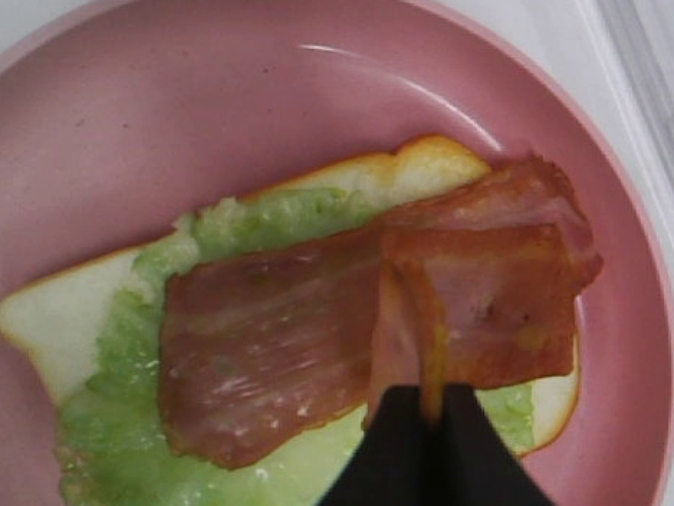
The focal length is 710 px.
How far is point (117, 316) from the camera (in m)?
0.166
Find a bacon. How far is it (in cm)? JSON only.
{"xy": [272, 332], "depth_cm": 17.0}
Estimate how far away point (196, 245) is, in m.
0.171
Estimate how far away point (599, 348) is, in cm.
22.4
